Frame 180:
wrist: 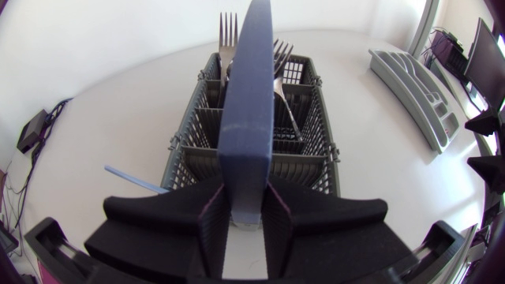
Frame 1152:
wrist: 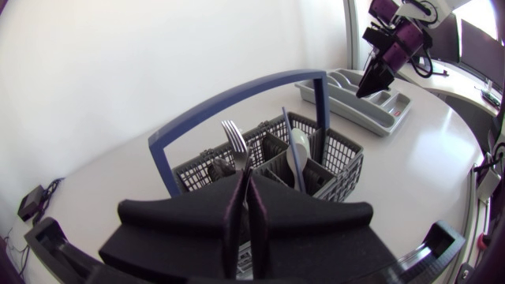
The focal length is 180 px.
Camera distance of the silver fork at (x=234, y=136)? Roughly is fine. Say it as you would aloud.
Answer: one hundred seventy-eight millimetres
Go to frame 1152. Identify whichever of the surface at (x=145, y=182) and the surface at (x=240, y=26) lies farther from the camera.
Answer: the surface at (x=240, y=26)
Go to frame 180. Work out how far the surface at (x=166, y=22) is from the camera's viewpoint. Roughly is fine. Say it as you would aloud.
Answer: four hundred nineteen millimetres
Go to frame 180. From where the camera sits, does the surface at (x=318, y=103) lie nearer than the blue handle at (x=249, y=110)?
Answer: no
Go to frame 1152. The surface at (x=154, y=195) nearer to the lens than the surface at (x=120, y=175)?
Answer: yes
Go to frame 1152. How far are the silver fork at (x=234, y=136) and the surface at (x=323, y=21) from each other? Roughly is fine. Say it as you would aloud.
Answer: one thousand one hundred eighteen millimetres
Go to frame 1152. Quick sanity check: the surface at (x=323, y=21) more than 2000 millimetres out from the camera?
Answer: no
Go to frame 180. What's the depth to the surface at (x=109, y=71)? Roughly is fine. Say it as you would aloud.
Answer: four hundred forty-four millimetres
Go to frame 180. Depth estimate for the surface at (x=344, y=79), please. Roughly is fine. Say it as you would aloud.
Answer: three hundred ninety-one millimetres
